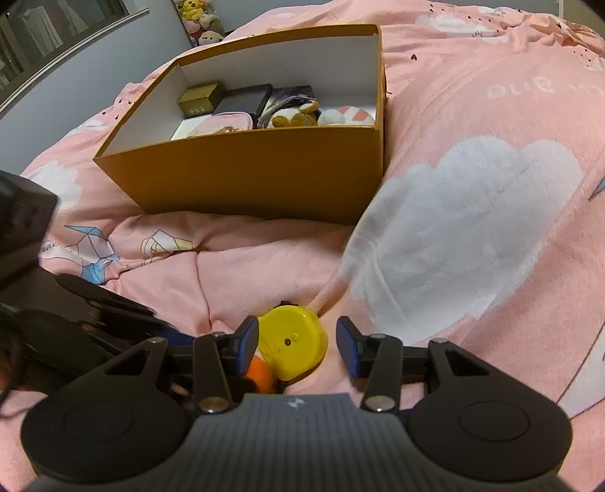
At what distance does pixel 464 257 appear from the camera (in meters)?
0.114

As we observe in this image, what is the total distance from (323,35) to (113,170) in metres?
0.287

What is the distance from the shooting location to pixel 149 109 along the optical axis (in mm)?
303

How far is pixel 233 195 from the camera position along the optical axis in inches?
9.94

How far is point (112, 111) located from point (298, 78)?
0.504 metres

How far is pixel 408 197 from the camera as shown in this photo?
0.150 m

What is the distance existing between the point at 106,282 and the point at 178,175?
14.7cm

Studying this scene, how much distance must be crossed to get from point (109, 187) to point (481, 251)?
376 millimetres

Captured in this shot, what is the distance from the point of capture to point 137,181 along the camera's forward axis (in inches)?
10.44

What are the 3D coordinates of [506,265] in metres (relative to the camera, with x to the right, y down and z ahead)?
(0.083, 0.004, 0.091)

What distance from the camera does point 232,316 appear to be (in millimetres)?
224

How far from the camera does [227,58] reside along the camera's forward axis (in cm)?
31.3

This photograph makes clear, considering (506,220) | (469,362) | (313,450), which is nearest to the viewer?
(313,450)

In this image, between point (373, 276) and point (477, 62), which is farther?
point (477, 62)

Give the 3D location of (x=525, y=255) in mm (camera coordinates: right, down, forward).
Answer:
(89, 0, 85)

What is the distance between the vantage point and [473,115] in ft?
0.400

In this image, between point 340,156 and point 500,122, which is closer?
point 500,122

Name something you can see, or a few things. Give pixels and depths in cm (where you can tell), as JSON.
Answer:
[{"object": "duvet", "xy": [472, 226], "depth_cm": 11.4}, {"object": "orange box", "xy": [249, 170], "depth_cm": 21.8}, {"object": "plush rack", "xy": [200, 19]}]
